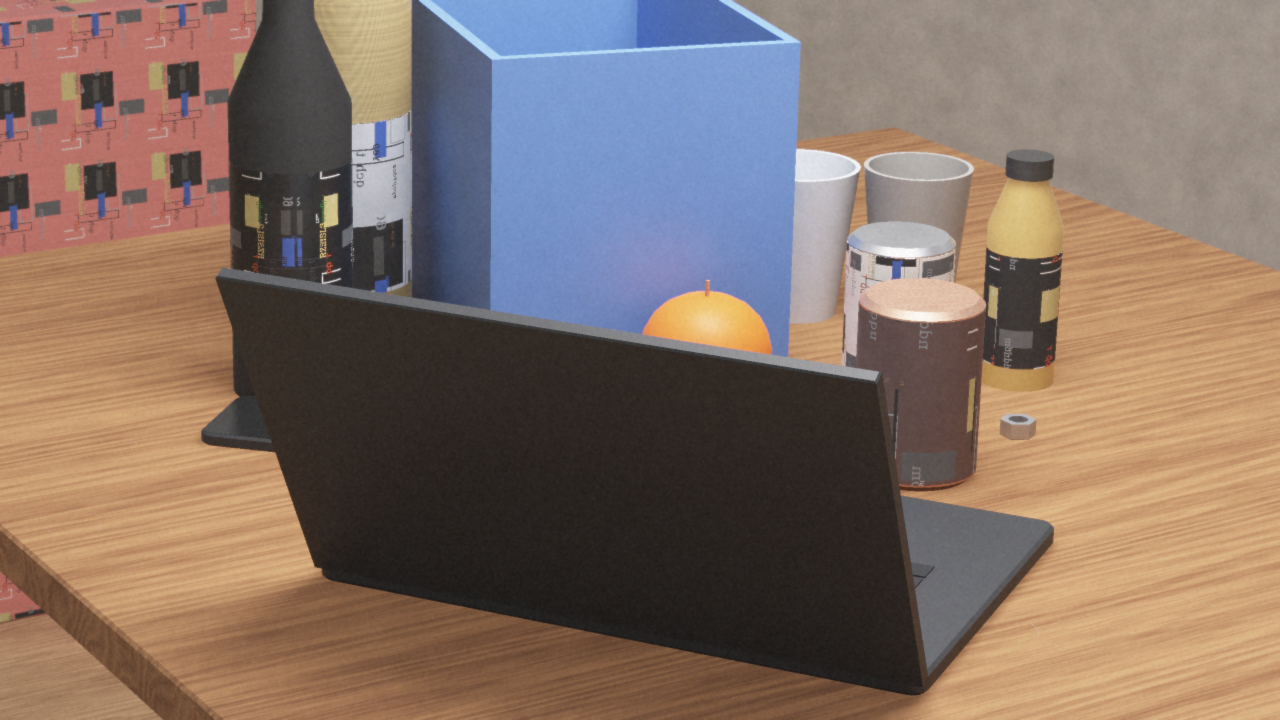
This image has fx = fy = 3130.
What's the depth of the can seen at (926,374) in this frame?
1.80 meters

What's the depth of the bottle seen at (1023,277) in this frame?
1.98 meters

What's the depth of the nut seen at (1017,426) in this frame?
1.91 meters

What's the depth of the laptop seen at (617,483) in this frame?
1.53 meters

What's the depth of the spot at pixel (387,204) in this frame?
2.02 meters

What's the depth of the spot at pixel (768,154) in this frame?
1.97 meters

